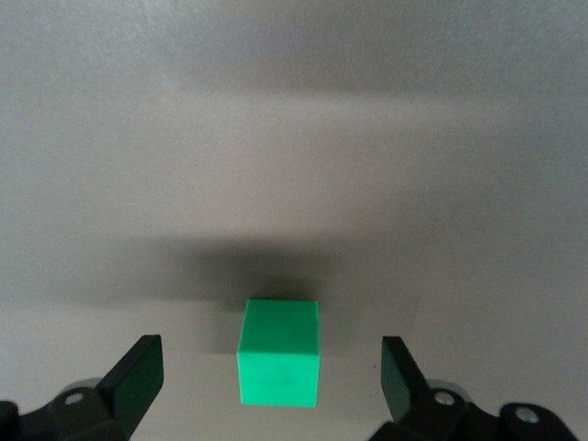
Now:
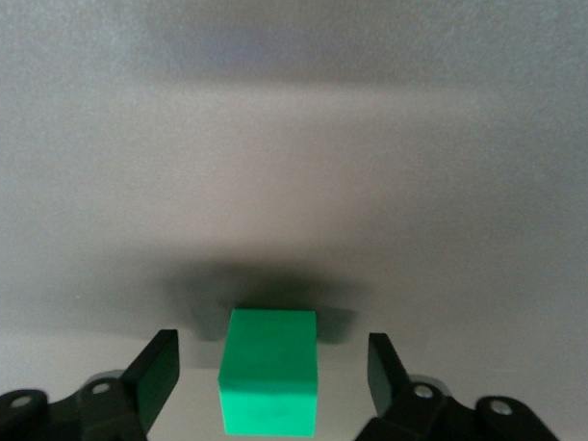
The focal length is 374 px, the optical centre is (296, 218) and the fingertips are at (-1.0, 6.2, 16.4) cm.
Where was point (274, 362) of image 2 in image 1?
[282, 337]
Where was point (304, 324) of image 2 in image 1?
[308, 311]
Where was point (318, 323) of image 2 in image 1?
[320, 306]
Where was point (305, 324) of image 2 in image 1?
[309, 311]
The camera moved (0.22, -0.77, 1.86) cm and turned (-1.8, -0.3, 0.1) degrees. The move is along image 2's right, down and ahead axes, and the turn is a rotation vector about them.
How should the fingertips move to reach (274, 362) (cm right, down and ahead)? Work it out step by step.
Match in image 1: (282, 337)
Lens distortion: small
Corrected for the turn = (282, 337) rotated by (1.8, 0.3, -0.1) degrees = (284, 324)
Disparity in y = 324 - 362 = -38 px
Pixels from centre = 324 - 218 = 106 px
Depth = (focal length * move down - pixels from centre * move ahead) / disparity = (374 * (-0.77) - 106 * 1.86) / (-38) = (-287.98 - 197.16) / (-38) = -485.14 / (-38) = 12.8 cm
Right of the camera = (x - centre x) * depth / focal length = (274 - 296) * 12.8 / 374 = -0.8 cm
Down from the camera = (y - centre y) * depth / focal length = (362 - 218) * 12.8 / 374 = 4.9 cm
From the fingertips = (right, down, depth) - fingertips = (-0.8, 4.9, 12.8) - (-1.0, 6.2, 16.4) = (0.2, -1.3, -3.6) cm
Is that point where the fingertips would close? maybe
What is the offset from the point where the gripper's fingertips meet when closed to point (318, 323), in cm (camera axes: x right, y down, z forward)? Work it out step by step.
Match in image 1: (320, 306)
Lens distortion: small
Corrected for the turn = (320, 306) rotated by (1.8, 0.3, -0.1) degrees = (322, 294)
Disparity in y = 294 - 323 = -29 px
Pixels from centre = 294 - 218 = 76 px
Depth = (focal length * move down - pixels from centre * move ahead) / disparity = (374 * (-0.77) - 76 * 1.86) / (-29) = (-287.98 - 141.36) / (-29) = -429.34 / (-29) = 14.8 cm
Right of the camera = (x - centre x) * depth / focal length = (318 - 296) * 14.8 / 374 = 0.9 cm
Down from the camera = (y - centre y) * depth / focal length = (323 - 218) * 14.8 / 374 = 4.2 cm
From the fingertips = (right, down, depth) - fingertips = (0.9, 4.2, 14.8) - (-1.0, 6.2, 16.4) = (1.9, -2.0, -1.6) cm
Is that point where the fingertips would close? no
